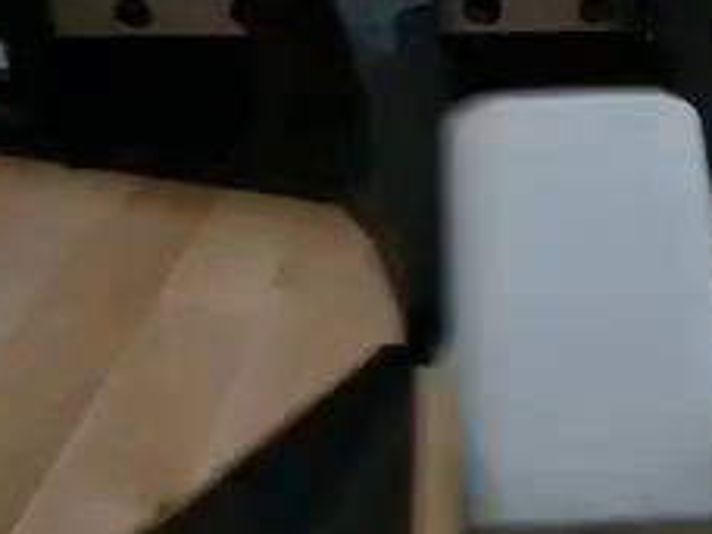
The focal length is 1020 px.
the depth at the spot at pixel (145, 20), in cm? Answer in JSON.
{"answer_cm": 17.4}

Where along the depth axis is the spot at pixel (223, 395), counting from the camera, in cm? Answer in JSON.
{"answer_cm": 37.3}

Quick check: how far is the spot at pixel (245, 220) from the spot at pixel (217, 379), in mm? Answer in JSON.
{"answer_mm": 139}

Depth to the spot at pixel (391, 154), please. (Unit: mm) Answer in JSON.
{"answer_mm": 124}

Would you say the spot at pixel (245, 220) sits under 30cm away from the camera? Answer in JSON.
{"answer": false}

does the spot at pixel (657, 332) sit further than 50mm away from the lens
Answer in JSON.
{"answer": true}

